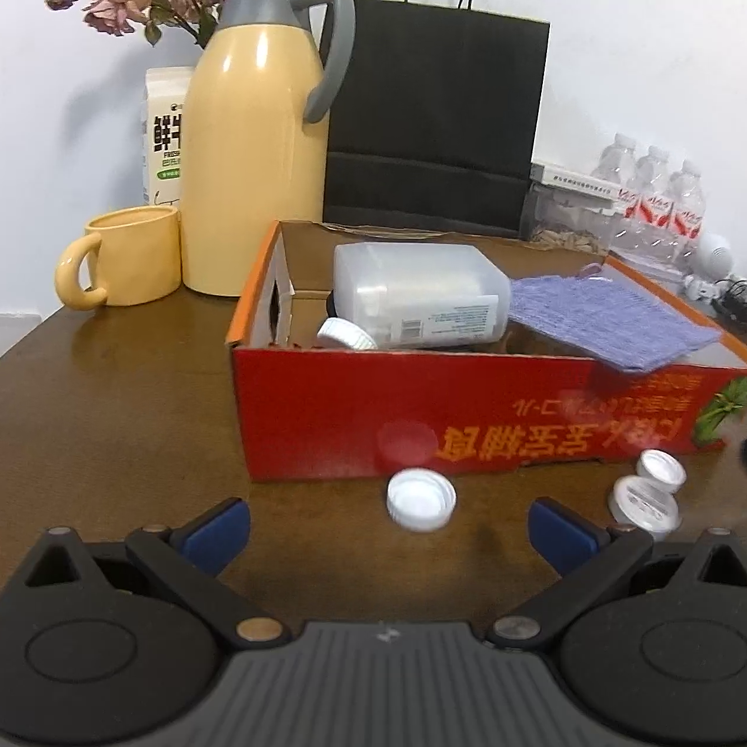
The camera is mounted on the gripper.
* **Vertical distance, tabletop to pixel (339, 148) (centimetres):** 13.1
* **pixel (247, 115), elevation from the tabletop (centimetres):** 16.3
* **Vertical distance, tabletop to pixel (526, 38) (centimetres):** 29.6
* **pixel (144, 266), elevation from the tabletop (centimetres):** 3.6
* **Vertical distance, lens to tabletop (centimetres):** 14.8
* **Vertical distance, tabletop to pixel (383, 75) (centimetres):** 22.3
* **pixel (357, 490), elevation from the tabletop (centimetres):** 0.0
